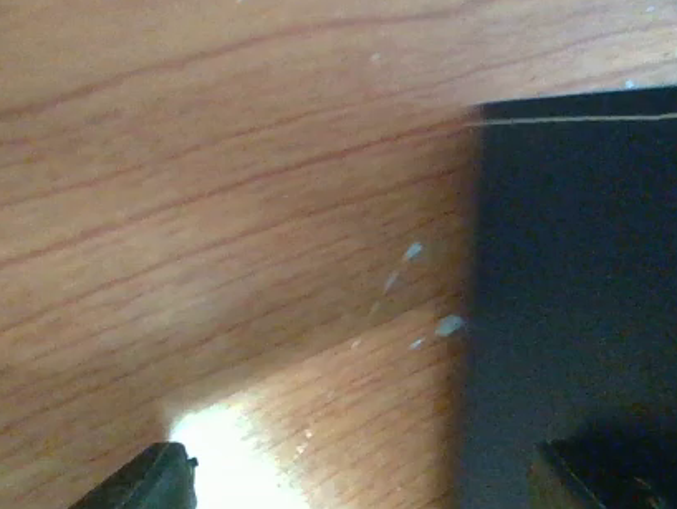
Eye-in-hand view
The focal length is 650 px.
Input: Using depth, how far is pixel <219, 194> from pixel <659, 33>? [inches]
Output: About 4.3 in, straight-line.
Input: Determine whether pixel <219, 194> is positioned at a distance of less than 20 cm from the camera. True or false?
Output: true
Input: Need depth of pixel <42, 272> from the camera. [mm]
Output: The camera is 86 mm from pixel <42, 272>.
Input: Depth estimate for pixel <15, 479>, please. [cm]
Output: 8.9 cm.
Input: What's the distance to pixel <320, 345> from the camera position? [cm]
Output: Around 11.1 cm.
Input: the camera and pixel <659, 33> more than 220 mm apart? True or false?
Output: false
